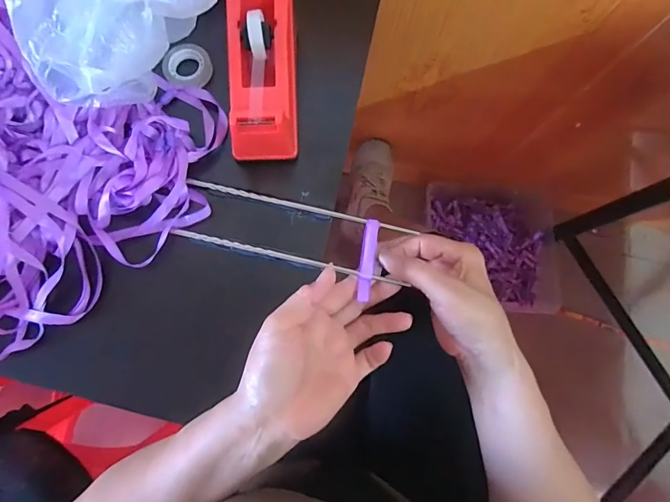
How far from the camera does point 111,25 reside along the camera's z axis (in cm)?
27.5

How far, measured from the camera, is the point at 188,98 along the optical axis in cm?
39.4

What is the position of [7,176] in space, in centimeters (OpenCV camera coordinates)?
(-28.7, -6.5, 34.0)

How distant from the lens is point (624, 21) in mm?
499

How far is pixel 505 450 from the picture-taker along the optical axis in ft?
1.176

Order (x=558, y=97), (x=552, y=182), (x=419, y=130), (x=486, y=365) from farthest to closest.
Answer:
(x=552, y=182) > (x=419, y=130) > (x=558, y=97) > (x=486, y=365)

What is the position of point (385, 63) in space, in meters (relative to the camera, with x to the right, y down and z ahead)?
(0.081, -0.307, 0.655)

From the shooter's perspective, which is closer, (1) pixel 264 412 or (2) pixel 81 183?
(1) pixel 264 412

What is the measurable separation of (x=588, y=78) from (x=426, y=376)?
49.3 cm

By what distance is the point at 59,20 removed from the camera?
29.5 centimetres

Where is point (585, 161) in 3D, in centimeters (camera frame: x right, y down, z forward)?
(59.1, -21.6, 100.3)

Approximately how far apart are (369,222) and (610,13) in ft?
1.363

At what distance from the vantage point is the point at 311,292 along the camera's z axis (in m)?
0.307

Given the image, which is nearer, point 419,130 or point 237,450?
point 237,450

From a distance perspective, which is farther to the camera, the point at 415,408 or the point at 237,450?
the point at 415,408

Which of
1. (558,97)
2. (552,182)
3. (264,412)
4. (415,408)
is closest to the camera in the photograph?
(264,412)

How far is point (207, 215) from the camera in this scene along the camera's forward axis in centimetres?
37.2

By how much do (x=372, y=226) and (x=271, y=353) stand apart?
0.144 m

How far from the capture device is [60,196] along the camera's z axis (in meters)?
0.349

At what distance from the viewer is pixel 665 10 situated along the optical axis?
476 millimetres

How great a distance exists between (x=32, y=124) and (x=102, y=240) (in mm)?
123

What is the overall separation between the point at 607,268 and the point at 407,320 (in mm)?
1109

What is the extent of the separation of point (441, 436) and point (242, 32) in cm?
46.9
